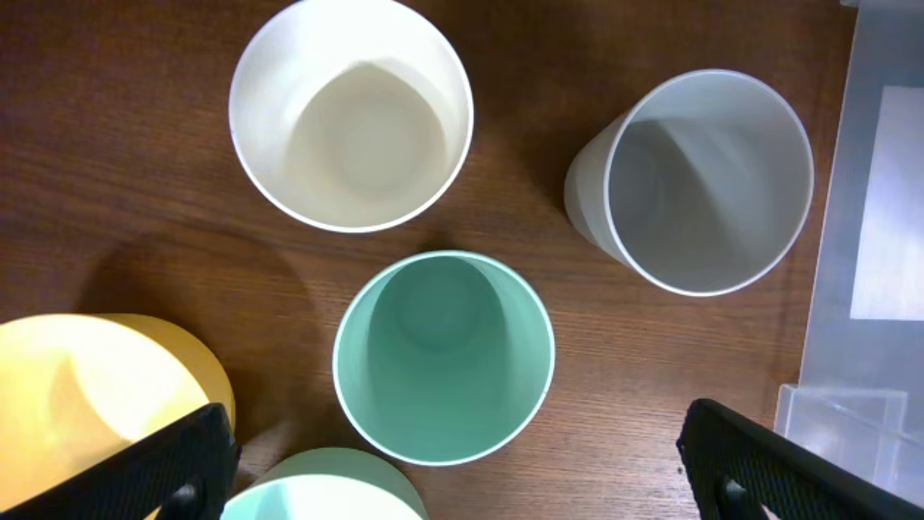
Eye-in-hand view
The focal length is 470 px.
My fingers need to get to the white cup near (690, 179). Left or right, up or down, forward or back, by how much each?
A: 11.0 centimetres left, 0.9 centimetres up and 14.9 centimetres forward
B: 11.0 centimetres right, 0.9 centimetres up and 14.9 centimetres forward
B: 11.0 centimetres right, 0.9 centimetres up and 14.9 centimetres forward
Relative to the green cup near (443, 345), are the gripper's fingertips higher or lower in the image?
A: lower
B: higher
A: lower
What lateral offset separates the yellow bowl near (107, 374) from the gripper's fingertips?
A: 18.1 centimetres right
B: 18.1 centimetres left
B: 18.1 centimetres left
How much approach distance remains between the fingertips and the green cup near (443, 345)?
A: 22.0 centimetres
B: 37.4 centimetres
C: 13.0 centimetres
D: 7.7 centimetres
C: 13.0 centimetres
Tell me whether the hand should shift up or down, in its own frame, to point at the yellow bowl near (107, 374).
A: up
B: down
B: down
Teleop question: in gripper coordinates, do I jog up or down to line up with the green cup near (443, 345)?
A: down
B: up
A: down
